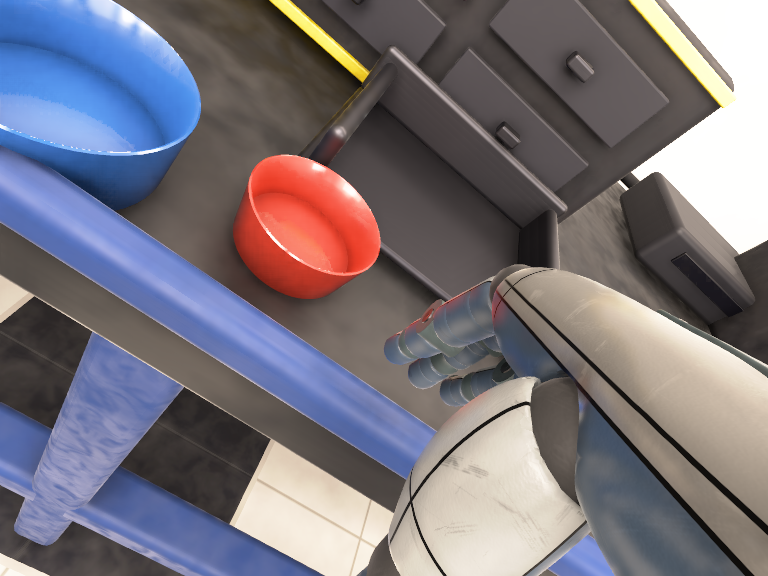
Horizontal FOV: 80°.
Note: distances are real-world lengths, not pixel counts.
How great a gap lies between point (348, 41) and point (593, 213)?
0.504 m

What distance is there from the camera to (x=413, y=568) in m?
0.085

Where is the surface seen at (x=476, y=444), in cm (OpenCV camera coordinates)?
(1.6, 2.7, 8.0)

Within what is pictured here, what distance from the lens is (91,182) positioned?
20.7 centimetres

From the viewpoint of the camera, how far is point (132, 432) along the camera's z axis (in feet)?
1.211

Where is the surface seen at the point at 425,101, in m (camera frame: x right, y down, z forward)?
(0.039, -0.176, 0.433)

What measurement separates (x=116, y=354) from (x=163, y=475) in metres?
0.762

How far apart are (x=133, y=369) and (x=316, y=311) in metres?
0.128

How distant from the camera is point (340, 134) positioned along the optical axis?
30.0 centimetres

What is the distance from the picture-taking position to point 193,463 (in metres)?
0.965

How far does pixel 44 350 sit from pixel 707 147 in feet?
5.726

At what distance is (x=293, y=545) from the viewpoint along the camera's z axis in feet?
3.279

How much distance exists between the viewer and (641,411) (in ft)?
0.209

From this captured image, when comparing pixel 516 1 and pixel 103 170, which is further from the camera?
pixel 516 1

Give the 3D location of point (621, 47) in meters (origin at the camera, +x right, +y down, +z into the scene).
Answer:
(0.198, -0.200, 0.381)

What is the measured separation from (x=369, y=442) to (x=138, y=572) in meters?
0.852

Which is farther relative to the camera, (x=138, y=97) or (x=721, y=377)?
(x=138, y=97)

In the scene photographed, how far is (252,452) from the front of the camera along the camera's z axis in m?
1.051

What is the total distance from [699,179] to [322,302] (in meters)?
1.516

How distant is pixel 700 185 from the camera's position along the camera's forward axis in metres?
1.397

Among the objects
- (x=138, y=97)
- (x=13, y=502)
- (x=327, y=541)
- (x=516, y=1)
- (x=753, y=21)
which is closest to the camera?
(x=138, y=97)

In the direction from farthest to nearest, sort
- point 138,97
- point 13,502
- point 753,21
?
point 753,21
point 13,502
point 138,97

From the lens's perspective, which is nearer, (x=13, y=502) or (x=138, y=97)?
(x=138, y=97)
